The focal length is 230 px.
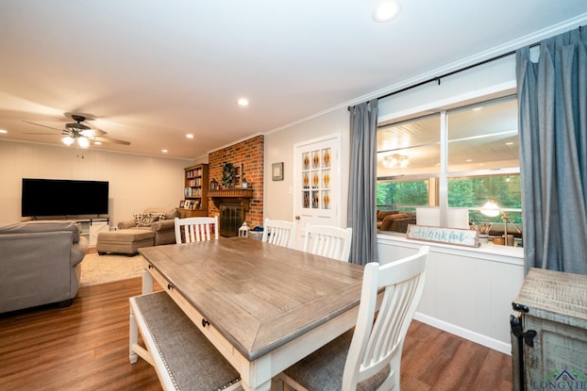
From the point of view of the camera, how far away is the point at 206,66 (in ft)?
7.14

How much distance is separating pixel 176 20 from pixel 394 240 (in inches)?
106

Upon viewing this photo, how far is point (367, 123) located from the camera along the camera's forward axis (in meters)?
2.66

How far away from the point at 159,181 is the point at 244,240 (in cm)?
582

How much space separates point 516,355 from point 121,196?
7.66 metres

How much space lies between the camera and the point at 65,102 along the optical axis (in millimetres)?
2959

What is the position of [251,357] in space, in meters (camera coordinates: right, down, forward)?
(-0.12, 0.45, 0.65)

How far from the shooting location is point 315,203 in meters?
3.43

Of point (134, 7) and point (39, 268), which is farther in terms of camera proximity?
point (39, 268)

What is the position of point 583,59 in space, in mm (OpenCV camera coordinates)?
(1869, -875, 1479)

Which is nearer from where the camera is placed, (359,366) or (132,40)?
(359,366)

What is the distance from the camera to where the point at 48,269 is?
242cm

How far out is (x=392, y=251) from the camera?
2.52 meters

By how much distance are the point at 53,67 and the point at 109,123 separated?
187 centimetres

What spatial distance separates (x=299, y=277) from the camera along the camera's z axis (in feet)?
4.17

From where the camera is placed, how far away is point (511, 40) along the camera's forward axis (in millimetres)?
1753

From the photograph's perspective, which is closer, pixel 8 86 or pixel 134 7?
pixel 134 7

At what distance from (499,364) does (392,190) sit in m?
1.67

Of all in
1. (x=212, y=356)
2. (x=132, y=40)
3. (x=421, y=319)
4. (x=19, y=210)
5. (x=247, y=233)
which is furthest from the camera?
(x=19, y=210)

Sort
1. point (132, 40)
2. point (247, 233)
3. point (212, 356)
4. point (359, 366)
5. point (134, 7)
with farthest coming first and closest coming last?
point (247, 233) → point (132, 40) → point (134, 7) → point (212, 356) → point (359, 366)

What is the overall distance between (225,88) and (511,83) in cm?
261

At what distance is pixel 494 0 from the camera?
55.0 inches

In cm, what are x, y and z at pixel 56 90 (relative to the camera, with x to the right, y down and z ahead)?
(-268, -118, 265)
